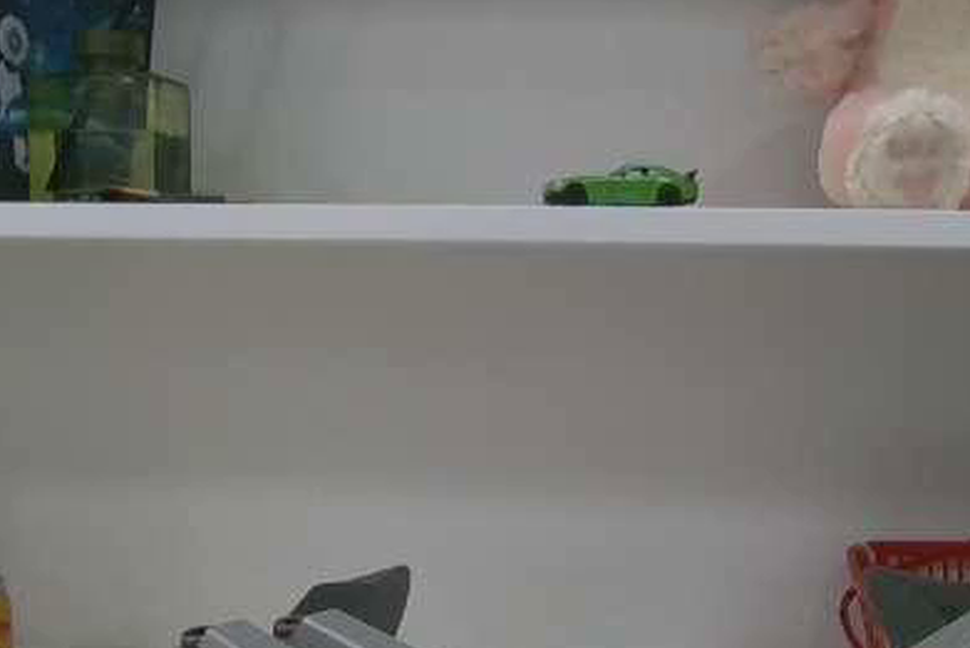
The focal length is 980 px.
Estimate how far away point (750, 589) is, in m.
0.747
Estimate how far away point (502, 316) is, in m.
0.740
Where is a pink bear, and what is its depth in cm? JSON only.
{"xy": [958, 63], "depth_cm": 56.1}
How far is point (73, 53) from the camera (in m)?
0.658
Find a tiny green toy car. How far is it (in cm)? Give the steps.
Position in the image: (631, 184)
Opposite edges: (549, 184), (698, 184)
Apparent size = 698 − 549 = 149 px
True size ≈ 7.8 cm
Depth = focal length × true size / apparent size = 980 × 7.8 / 149 = 51.3 cm
